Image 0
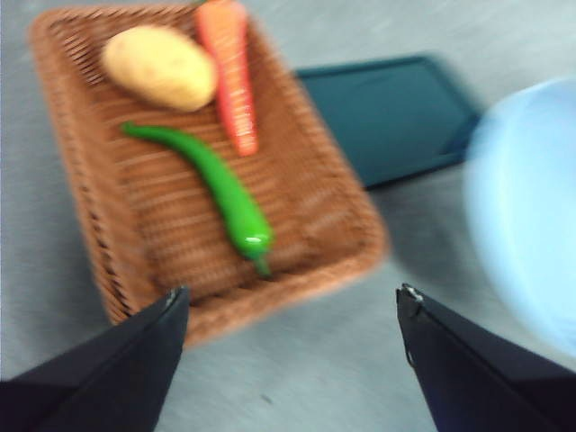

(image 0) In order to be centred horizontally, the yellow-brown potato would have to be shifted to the right.
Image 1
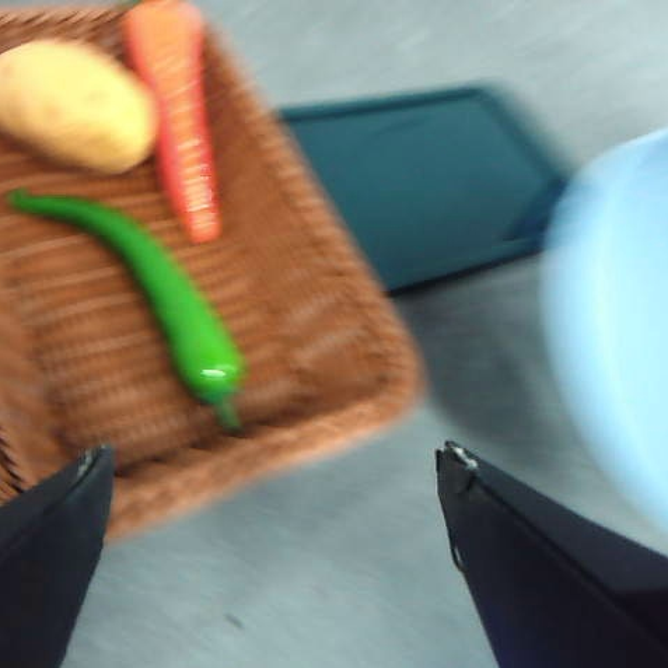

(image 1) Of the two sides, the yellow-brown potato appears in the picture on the left.
